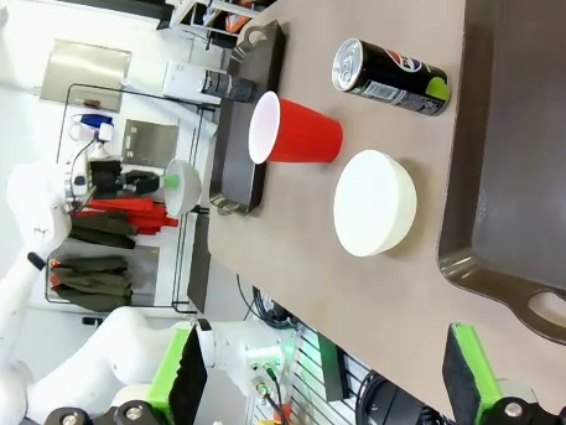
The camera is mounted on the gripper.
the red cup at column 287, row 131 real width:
0.077 m
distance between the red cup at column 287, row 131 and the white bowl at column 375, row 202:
0.161 m
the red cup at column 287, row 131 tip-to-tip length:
0.124 m
